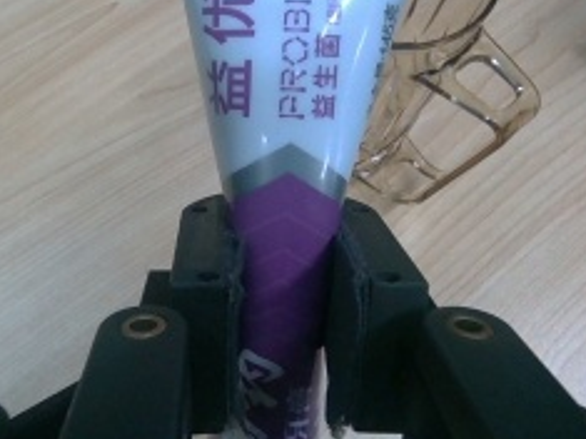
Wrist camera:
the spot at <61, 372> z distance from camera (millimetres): 210
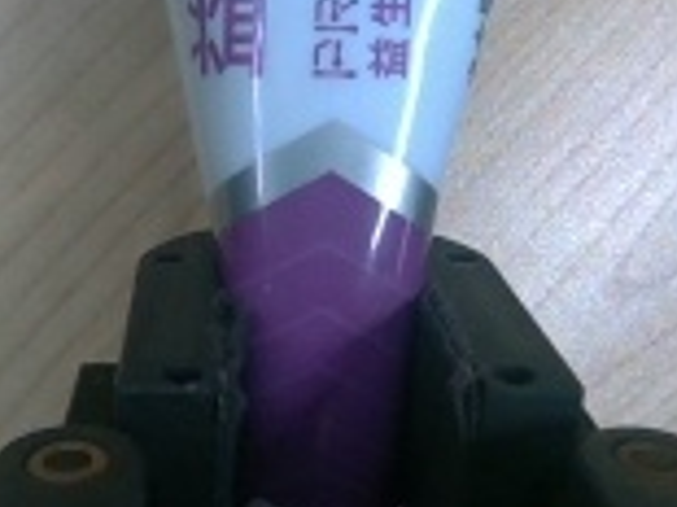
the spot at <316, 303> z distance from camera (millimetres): 89
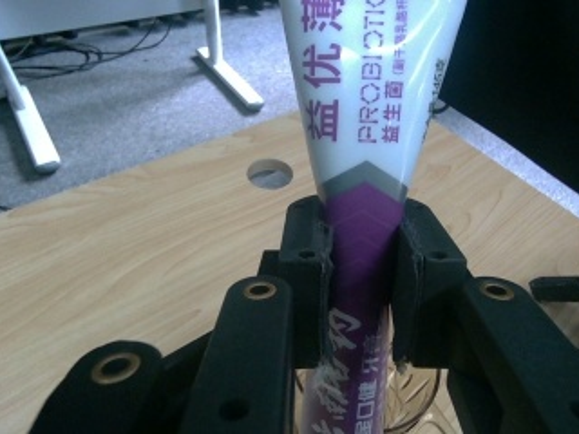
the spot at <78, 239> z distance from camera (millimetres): 361
